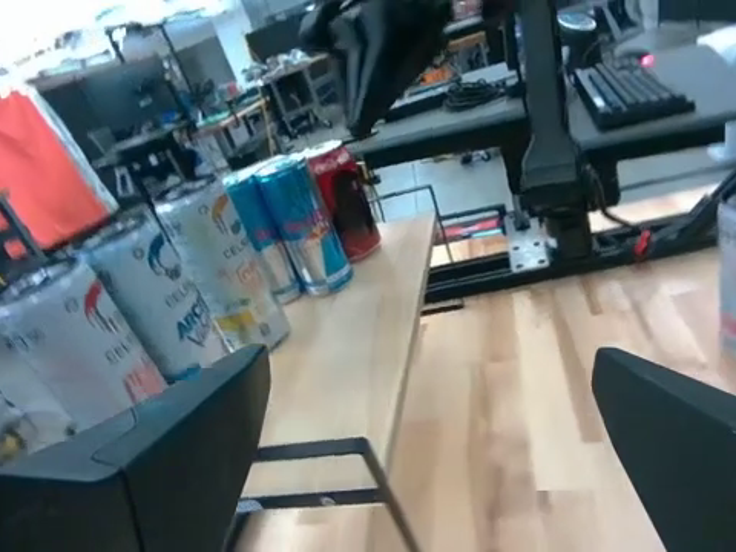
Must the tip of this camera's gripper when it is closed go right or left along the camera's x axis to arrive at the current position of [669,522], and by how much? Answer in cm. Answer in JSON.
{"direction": "right", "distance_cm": 3.6}

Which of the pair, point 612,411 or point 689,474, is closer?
point 689,474

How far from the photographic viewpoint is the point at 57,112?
418.0 cm

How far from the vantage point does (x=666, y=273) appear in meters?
0.586

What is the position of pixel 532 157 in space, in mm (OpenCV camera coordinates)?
(196, -141, 584)

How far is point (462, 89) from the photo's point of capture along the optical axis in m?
1.084

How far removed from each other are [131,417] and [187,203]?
334 mm

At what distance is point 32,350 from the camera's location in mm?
283

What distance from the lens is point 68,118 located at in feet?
13.728

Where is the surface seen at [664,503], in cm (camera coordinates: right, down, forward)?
(5.1, 3.9, 8.2)

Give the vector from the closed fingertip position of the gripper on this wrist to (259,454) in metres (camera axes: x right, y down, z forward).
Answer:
(-0.076, 0.082, 0.175)

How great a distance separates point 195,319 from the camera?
14.29 inches

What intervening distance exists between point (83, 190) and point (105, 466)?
16.741 ft

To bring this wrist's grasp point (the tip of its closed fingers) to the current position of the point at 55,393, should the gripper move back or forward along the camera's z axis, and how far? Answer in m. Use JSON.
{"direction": "forward", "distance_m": 0.189}

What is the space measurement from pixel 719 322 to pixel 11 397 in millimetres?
3415

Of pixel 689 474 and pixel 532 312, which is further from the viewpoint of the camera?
pixel 532 312

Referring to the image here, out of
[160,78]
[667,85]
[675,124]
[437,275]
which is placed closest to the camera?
[437,275]

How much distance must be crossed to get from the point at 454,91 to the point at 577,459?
880 mm

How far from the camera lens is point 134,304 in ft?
1.093

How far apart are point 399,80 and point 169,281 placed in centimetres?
20.7

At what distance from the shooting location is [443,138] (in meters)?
1.011

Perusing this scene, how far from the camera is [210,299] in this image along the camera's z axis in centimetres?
41.0

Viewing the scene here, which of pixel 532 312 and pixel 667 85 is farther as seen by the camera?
pixel 667 85

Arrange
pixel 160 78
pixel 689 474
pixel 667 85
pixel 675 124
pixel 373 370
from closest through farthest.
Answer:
pixel 689 474 < pixel 373 370 < pixel 675 124 < pixel 667 85 < pixel 160 78

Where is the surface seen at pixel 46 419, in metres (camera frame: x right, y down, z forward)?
(-1.609, 0.720, 2.528)

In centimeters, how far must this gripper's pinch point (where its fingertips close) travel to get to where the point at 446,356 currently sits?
49.7

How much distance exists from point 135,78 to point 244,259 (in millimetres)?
3971
